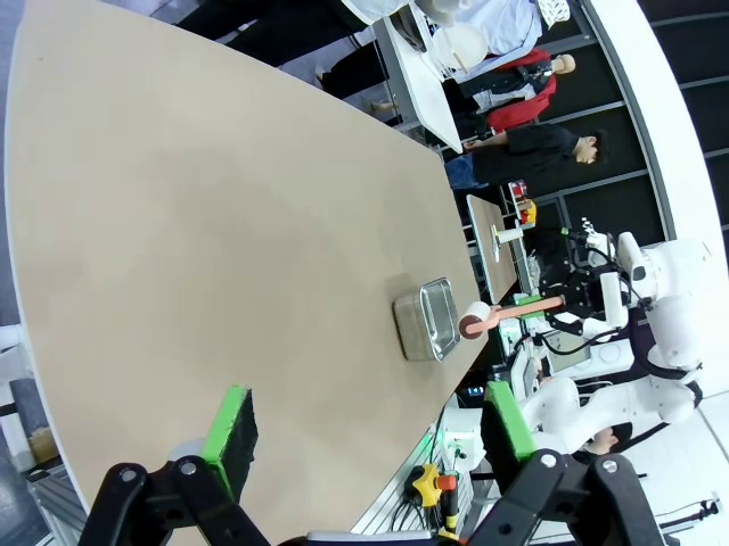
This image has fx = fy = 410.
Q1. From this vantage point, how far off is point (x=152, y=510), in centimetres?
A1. 9.4 centimetres

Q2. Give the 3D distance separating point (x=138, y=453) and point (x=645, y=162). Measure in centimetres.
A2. 515.2 centimetres

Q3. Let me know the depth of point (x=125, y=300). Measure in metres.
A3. 0.269 metres

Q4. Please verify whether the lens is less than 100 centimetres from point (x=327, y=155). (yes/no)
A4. yes

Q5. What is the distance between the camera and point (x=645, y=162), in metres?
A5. 3.841 metres

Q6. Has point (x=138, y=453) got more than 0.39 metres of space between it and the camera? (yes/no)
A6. no

